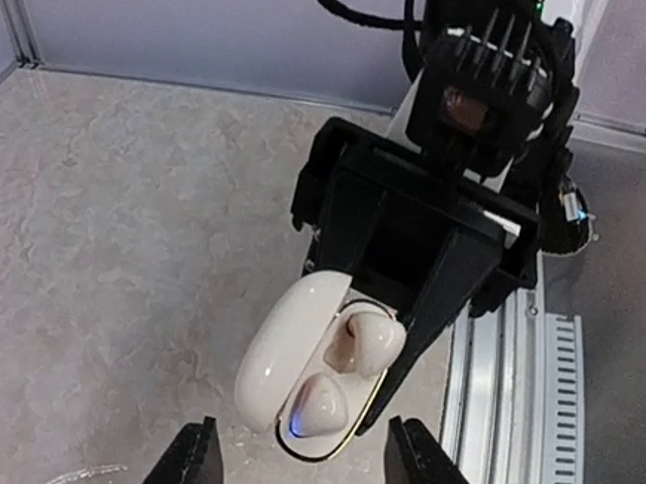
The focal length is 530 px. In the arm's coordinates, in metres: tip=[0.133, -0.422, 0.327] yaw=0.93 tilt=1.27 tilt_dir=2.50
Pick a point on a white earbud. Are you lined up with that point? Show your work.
White earbud: pixel (318, 413)
Spot straight below the gripper: below the picture
Gap right in the picture ~ 0.004 m
Gap up in the picture ~ 0.020 m
Picture right, in the arm's axes = (cos(yaw), sin(yaw)) = (cos(0.93), sin(0.93)) = (0.598, 0.802)
Picture up, in the arm's axes = (-sin(yaw), cos(yaw)) = (-0.802, 0.598)
Move = gap right * picture right + gap up * picture up = 0.004 * (0.598, 0.802) + 0.020 * (-0.802, 0.598) = (-0.014, 0.015) m
Target = tip + move = (0.133, -0.422) + (-0.014, 0.015) = (0.119, -0.407) m
Distance to move = sqrt((-0.014)**2 + 0.015**2) = 0.021 m
Lined up (within 0.02 m)? 0.021 >= 0.02, so no
